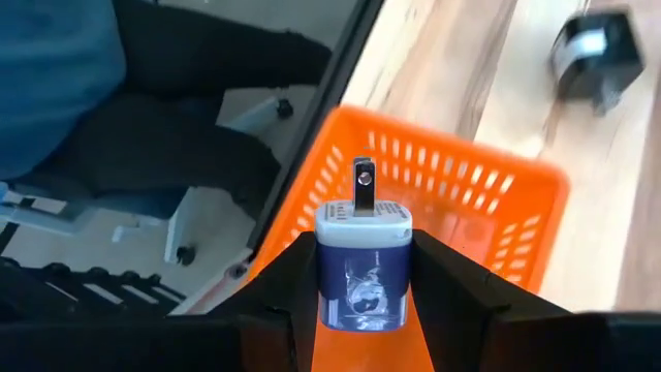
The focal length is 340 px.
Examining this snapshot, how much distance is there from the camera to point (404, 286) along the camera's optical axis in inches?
3.78

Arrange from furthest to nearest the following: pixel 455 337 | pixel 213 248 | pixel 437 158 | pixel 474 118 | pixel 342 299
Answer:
pixel 213 248 > pixel 474 118 > pixel 437 158 > pixel 342 299 > pixel 455 337

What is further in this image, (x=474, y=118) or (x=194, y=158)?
(x=194, y=158)

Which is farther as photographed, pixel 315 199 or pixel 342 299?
pixel 315 199

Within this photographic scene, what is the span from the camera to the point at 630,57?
17.2 centimetres

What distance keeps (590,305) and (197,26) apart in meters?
0.759

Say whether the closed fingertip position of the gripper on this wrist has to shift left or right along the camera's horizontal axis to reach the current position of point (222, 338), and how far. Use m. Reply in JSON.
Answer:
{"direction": "left", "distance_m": 0.023}

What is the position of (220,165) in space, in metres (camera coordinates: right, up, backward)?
(-0.222, 0.041, -0.645)

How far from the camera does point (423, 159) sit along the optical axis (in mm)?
172

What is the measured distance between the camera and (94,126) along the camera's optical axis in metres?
0.580

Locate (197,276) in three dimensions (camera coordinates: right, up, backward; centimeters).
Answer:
(-43.8, -28.4, -105.7)

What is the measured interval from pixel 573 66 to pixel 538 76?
1.20 inches

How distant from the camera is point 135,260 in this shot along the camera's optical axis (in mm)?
1130

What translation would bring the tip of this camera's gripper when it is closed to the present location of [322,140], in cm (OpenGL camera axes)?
(-1.7, 4.2, -5.9)

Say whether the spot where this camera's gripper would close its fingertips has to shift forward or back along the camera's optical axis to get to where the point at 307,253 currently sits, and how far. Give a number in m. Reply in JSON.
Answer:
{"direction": "back", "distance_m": 0.023}

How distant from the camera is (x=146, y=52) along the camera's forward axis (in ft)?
2.036

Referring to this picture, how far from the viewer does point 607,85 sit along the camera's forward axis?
7.11 inches

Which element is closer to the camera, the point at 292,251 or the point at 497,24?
the point at 292,251

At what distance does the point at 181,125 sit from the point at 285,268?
2.138ft

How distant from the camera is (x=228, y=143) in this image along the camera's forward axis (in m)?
0.663

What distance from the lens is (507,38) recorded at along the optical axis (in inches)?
9.06

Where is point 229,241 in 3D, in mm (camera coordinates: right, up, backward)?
(-342, -175, -1079)

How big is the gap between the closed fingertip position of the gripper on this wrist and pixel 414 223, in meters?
0.100

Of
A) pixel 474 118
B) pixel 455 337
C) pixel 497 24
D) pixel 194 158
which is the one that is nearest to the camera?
pixel 455 337

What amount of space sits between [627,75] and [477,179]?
10.3 centimetres

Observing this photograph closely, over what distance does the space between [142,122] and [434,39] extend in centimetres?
56.7

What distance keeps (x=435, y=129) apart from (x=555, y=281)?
110 millimetres
